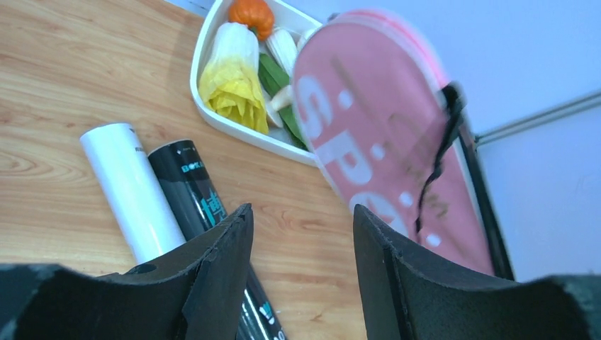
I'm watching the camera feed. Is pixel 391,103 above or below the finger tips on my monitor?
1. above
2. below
1.

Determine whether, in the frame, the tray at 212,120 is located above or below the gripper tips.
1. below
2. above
2.

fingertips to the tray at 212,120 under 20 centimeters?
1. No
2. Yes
1.

